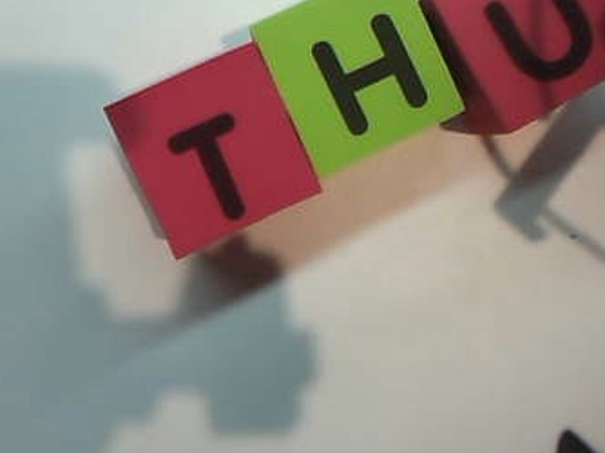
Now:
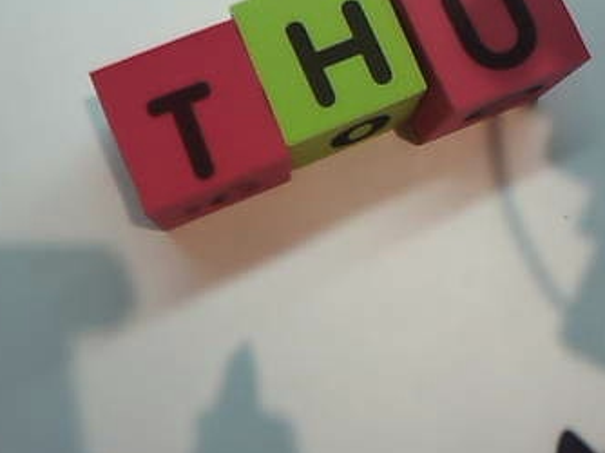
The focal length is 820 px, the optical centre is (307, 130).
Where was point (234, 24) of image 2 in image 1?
[256, 47]
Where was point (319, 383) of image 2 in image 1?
[351, 391]
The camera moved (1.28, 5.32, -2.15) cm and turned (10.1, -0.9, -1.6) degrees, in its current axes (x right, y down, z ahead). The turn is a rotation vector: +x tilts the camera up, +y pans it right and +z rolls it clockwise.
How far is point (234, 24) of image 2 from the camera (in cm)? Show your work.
Same point in image 1: (256, 47)
Lens distortion: small
Without the rotation = (256, 47) rotated by (-10.1, 0.9, 1.6) degrees = (269, 191)
Shift in y = 191 − 24 = 167 px
Pixels from centre = 191 − 130 = 61 px
Depth = (focal length × move down − pixels from centre × move ahead) ÷ shift = (820 × 5.32 − 61 × (-2.15)) ÷ 167 = (4362.4 − (-131.15)) ÷ 167 = 4493.55 ÷ 167 = 26.9 cm
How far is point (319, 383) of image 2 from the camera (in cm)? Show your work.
Same point in image 1: (351, 391)
Lens distortion: small
Without the rotation = (351, 391) rotated by (-10.1, 0.9, 1.6) degrees = (358, 563)
Shift in y = 563 − 383 = 180 px
Pixels from centre = 563 − 130 = 433 px
Depth = (focal length × move down − pixels from centre × move ahead) ÷ shift = (820 × 5.32 − 433 × (-2.15)) ÷ 180 = (4362.4 − (-930.95)) ÷ 180 = 5293.35 ÷ 180 = 29.4 cm
